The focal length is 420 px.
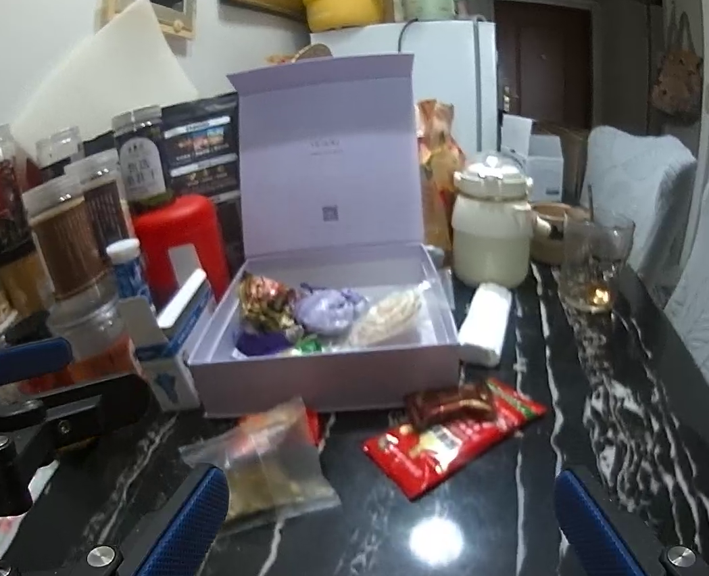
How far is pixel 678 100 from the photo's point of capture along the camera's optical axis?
151.5cm

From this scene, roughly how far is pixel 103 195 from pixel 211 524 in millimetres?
357

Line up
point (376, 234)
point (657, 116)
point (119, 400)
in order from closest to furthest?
point (119, 400), point (376, 234), point (657, 116)

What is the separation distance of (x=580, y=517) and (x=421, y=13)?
1218 millimetres

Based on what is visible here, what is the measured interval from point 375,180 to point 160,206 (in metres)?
0.254

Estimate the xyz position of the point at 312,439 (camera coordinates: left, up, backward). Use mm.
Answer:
(32, -110, -291)

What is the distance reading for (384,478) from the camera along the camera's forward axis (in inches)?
10.54

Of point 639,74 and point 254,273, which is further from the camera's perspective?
point 639,74

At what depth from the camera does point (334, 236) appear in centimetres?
50.8

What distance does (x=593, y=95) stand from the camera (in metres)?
3.082

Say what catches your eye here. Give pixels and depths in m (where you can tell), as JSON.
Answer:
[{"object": "larger red packet", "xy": [448, 443], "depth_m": 0.277}, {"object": "clear bag", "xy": [269, 467]}, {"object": "brown wrapper", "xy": [451, 406], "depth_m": 0.294}]

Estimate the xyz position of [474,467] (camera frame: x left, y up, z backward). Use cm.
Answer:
(-8.4, -12.6, -26.6)

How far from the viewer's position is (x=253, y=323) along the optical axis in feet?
1.473

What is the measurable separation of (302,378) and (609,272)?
34.8cm

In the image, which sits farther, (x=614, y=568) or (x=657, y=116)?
(x=657, y=116)

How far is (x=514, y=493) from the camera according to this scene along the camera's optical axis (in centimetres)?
24.0

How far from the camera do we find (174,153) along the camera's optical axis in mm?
482

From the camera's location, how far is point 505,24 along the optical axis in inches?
122.46
